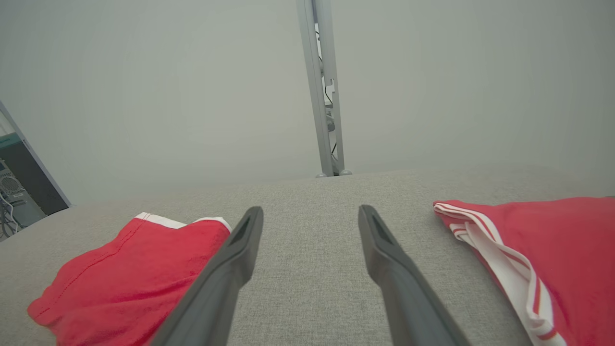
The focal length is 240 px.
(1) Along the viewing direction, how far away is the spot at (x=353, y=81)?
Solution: About 0.624 m.
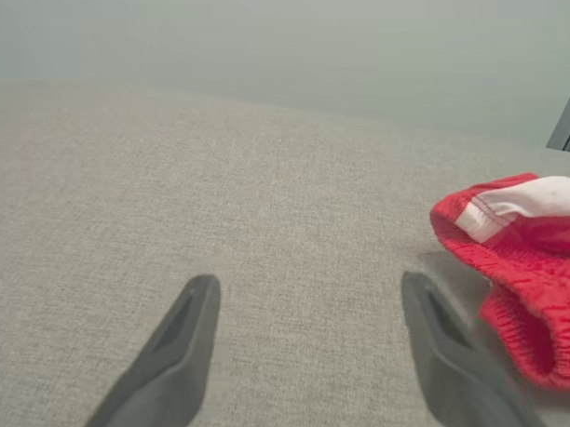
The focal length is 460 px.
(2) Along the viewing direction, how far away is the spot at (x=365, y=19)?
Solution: About 0.631 m.
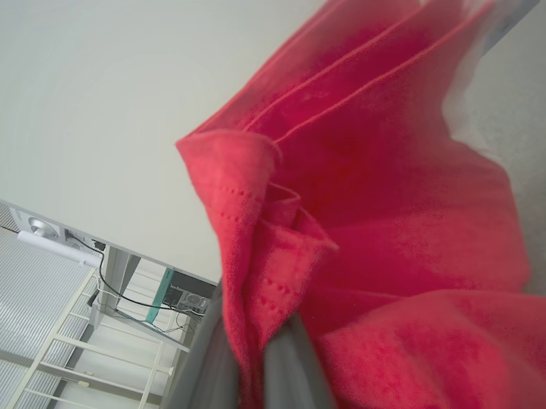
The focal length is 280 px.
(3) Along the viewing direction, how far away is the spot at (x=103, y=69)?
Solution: About 0.592 m.
